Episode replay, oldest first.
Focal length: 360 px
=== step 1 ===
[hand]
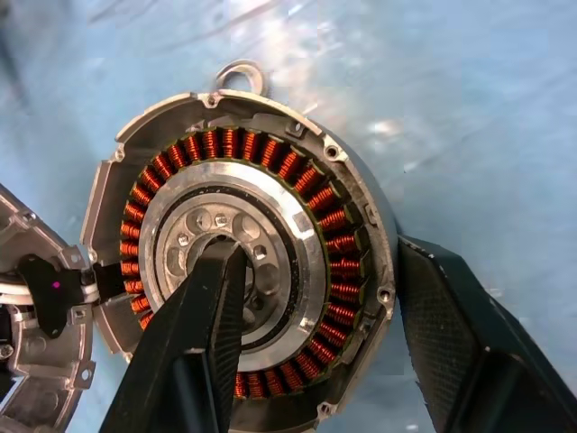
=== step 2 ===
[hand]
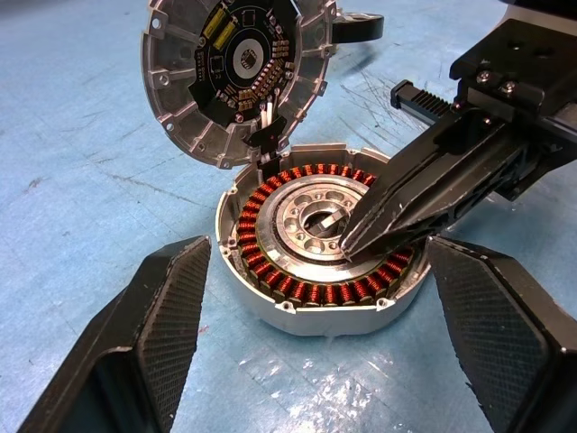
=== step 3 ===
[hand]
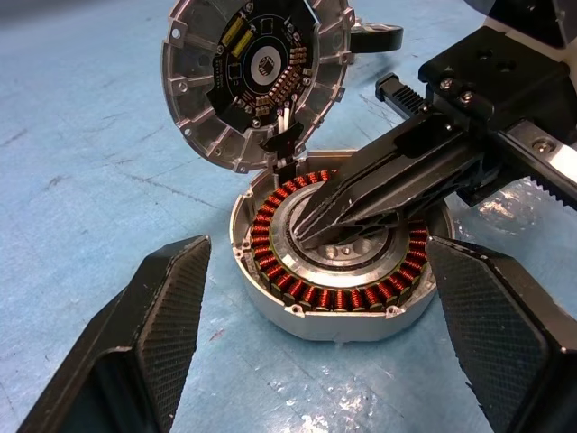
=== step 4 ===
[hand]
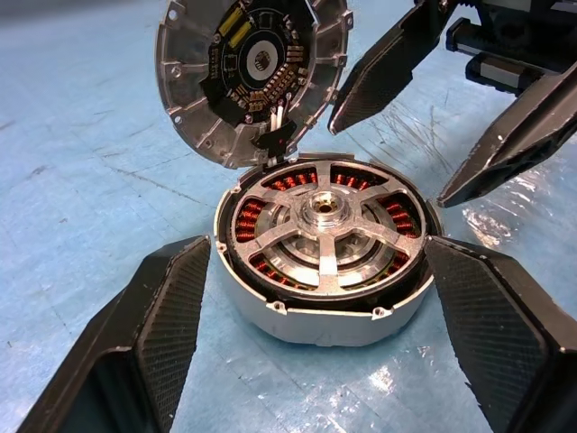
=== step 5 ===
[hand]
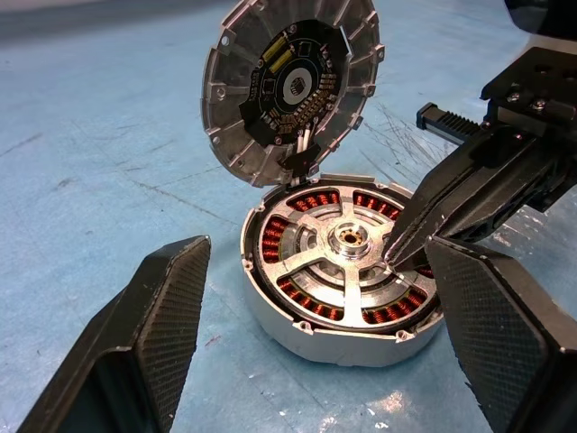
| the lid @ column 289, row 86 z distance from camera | 14.2 centimeters |
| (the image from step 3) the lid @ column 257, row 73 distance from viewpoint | 13.7 centimeters |
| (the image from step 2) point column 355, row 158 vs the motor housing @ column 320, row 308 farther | point column 355, row 158 |
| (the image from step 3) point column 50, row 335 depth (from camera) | 15.3 centimeters |
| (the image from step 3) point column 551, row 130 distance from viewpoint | 12.3 centimeters |
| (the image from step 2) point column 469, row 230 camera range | 18.2 centimeters |
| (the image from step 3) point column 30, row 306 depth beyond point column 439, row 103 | 3.3 centimeters |
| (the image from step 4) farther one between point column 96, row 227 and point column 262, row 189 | point column 96, row 227 |
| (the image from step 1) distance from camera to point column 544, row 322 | 9.4 centimeters |
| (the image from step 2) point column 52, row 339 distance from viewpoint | 14.7 centimeters |
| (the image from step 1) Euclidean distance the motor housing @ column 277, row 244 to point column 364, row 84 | 5.7 centimeters |
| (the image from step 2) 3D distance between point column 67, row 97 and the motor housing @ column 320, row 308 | 26.0 centimeters |
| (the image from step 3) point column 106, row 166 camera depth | 22.3 centimeters |
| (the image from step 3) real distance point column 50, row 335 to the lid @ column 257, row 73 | 14.0 centimeters |
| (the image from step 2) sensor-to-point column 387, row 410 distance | 12.8 centimeters |
